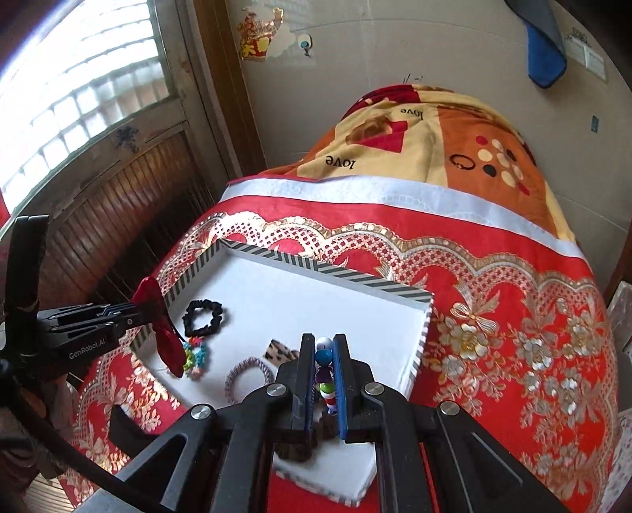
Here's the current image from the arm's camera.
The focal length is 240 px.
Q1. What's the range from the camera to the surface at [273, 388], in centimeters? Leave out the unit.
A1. 7.8

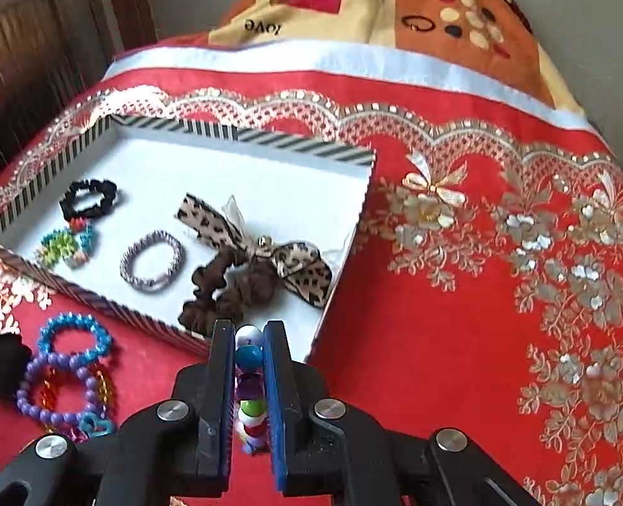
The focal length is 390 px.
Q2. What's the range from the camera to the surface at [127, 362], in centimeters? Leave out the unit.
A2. 25.1

